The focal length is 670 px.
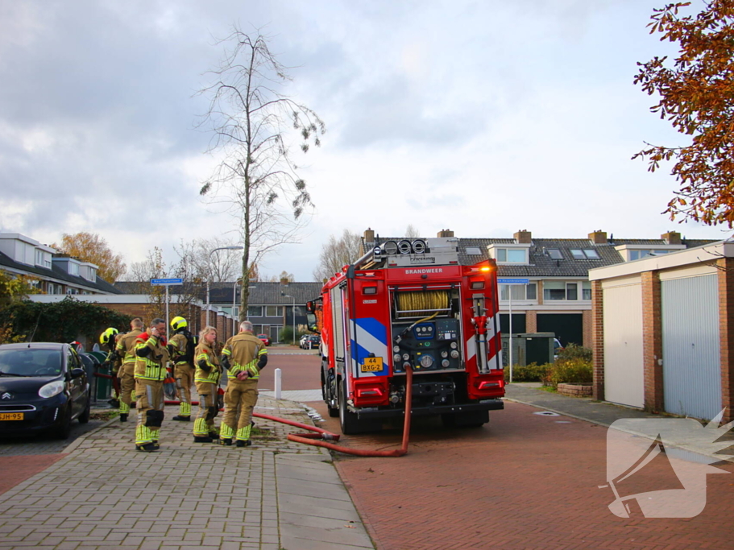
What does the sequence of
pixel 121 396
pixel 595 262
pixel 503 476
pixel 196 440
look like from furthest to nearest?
pixel 595 262
pixel 121 396
pixel 196 440
pixel 503 476

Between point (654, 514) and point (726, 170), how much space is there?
3993mm

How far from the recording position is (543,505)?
6708 mm

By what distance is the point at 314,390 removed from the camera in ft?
68.8

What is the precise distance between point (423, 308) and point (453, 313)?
0.52m

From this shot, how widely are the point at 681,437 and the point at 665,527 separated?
16.1ft

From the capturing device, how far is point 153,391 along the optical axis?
30.2 feet

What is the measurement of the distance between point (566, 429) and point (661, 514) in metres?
5.57

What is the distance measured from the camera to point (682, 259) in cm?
1225

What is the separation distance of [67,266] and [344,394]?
47.4 metres

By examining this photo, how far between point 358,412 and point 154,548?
18.9 feet

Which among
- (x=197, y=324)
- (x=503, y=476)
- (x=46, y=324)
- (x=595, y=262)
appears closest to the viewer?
(x=503, y=476)

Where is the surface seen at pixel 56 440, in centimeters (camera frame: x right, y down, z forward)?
(-481, 256, 1042)

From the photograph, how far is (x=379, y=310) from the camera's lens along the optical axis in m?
10.7

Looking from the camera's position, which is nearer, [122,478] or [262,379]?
[122,478]

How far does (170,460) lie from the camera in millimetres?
8389

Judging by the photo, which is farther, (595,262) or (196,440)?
(595,262)

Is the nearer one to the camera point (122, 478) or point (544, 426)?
point (122, 478)

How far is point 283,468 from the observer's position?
8.29m

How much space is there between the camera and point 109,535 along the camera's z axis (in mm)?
5235

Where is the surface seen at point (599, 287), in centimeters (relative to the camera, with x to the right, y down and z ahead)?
(560, 31, 1598)

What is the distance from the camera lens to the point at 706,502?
6.72 meters

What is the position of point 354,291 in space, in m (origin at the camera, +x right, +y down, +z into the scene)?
(-0.20, 0.27, 10.62)
